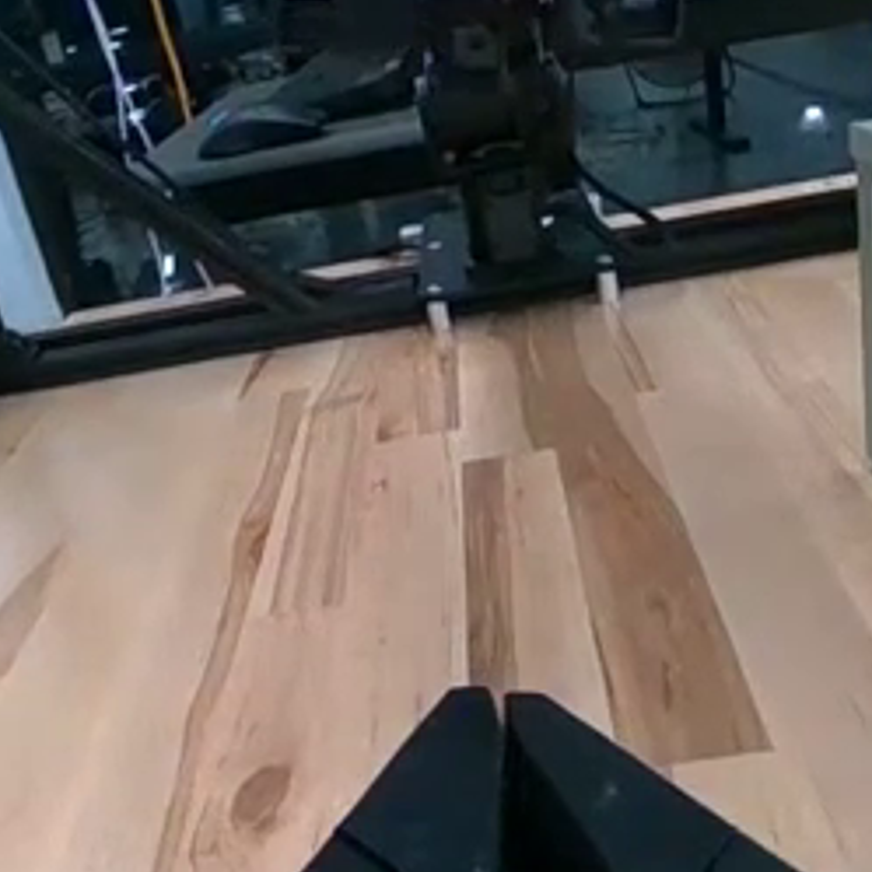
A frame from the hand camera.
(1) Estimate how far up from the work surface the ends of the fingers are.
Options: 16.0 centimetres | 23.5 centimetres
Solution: 16.0 centimetres
